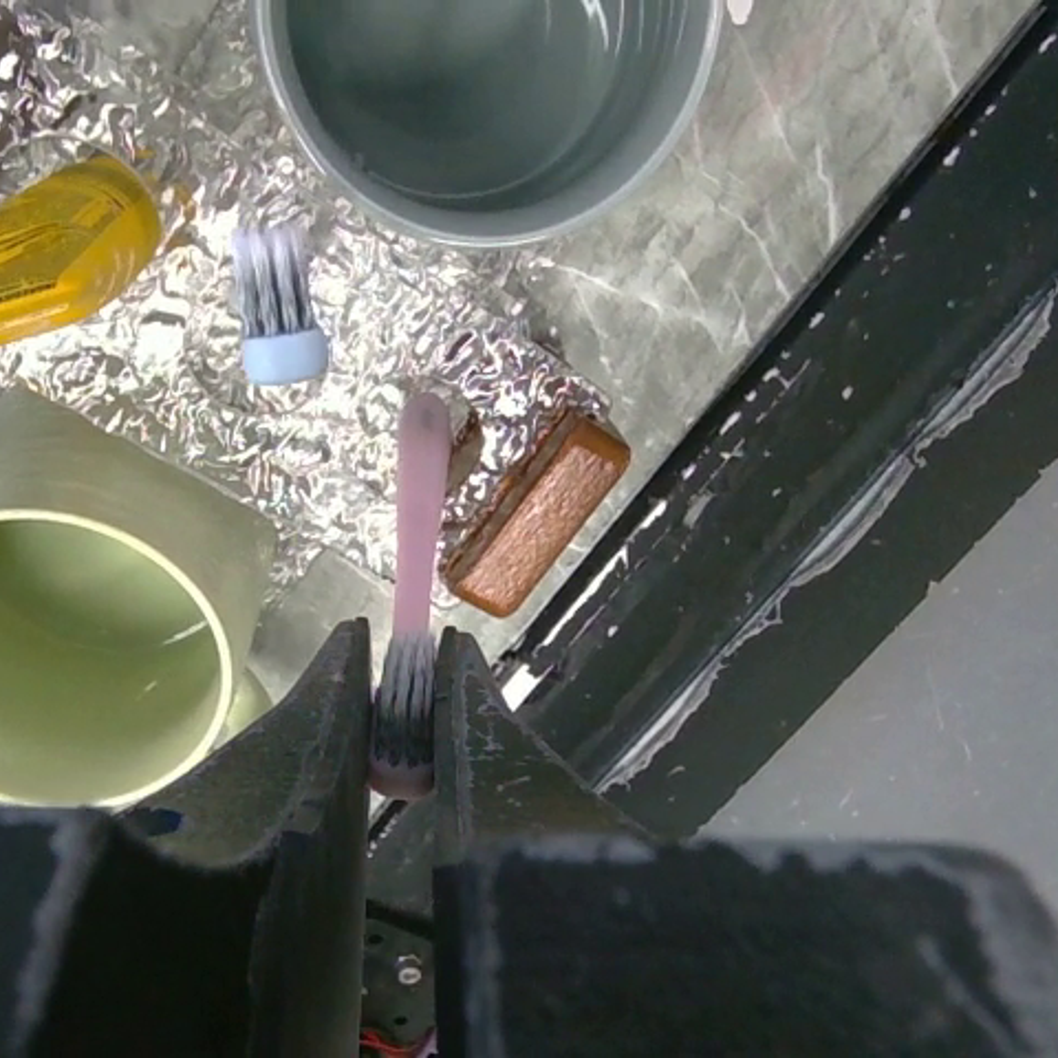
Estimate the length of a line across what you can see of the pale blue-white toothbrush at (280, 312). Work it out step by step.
True size ≈ 1.8 cm
Endpoints: (271, 222), (288, 382)
Apparent size = √((288 - 271)² + (382 - 222)²) = 161 px
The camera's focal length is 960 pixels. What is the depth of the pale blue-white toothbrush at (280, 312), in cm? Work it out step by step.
Depth = focal length · true size / apparent size = 960 · 1.8 / 161 = 10.7 cm
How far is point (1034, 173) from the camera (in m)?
0.296
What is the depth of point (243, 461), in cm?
24.2
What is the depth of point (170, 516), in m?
0.235
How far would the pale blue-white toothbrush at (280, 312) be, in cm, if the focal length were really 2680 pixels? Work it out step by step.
Depth = focal length · true size / apparent size = 2680 · 1.8 / 161 = 30.0 cm
